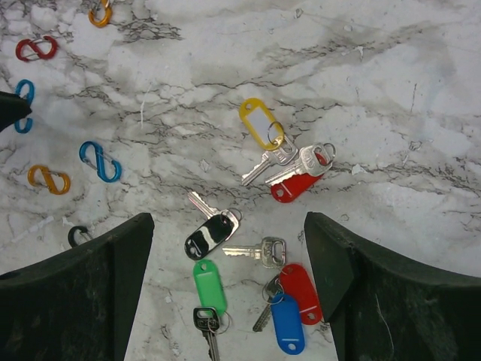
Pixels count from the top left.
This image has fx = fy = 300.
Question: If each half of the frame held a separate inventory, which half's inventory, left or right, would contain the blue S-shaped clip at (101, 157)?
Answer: left

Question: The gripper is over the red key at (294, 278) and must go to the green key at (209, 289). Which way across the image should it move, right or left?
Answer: left

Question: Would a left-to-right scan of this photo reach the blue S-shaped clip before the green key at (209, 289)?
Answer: yes

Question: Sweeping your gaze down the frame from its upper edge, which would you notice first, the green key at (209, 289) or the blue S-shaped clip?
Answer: the blue S-shaped clip

